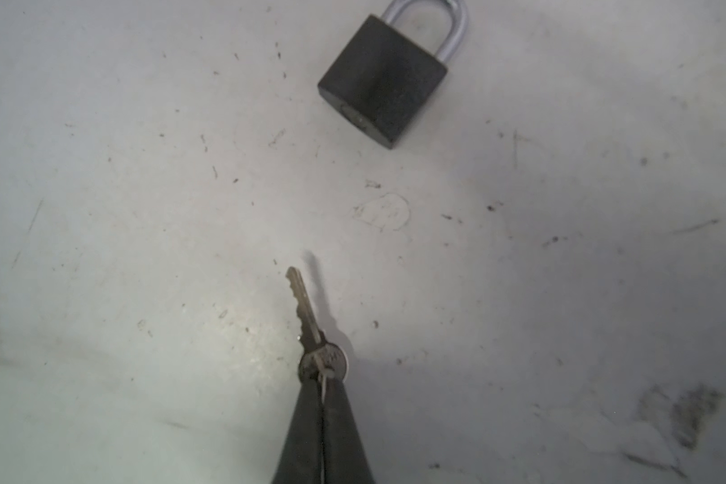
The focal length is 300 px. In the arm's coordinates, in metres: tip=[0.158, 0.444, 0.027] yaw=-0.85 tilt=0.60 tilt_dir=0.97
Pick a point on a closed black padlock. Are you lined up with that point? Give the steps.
Closed black padlock: at (383, 83)
Going straight down, the gripper lands at: (320, 385)
Error right in the image ~ 0.022 m
Error up in the image ~ 0.091 m
Image right, in the arm's axes = (cos(yaw), sin(yaw)) = (cos(-0.85), sin(-0.85)) = (0.660, -0.751)
Image up, in the arm's axes = (-sin(yaw), cos(yaw)) = (0.751, 0.660)
Move = error right * image right + error up * image up = 0.022 * (0.660, -0.751) + 0.091 * (0.751, 0.660) = (0.083, 0.044) m
New position = tip + move = (0.158, 0.444) + (0.083, 0.044) = (0.241, 0.488) m
Distance to move = sqrt(0.083**2 + 0.044**2) = 0.094 m
Lined up (within 0.02 m)? 0.094 >= 0.02, so no
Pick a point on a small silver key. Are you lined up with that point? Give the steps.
Small silver key: at (303, 308)
Going straight down, the gripper lands at: (320, 385)
Error right in the image ~ -0.005 m
Error up in the image ~ 0.024 m
Image right, in the arm's axes = (cos(yaw), sin(yaw)) = (cos(-0.85), sin(-0.85)) = (0.660, -0.751)
Image up, in the arm's axes = (-sin(yaw), cos(yaw)) = (0.751, 0.660)
Move = error right * image right + error up * image up = -0.005 * (0.660, -0.751) + 0.024 * (0.751, 0.660) = (0.015, 0.020) m
New position = tip + move = (0.158, 0.444) + (0.015, 0.020) = (0.173, 0.464) m
Distance to move = sqrt(0.015**2 + 0.020**2) = 0.025 m
Lined up (within 0.02 m)? 0.025 >= 0.02, so no
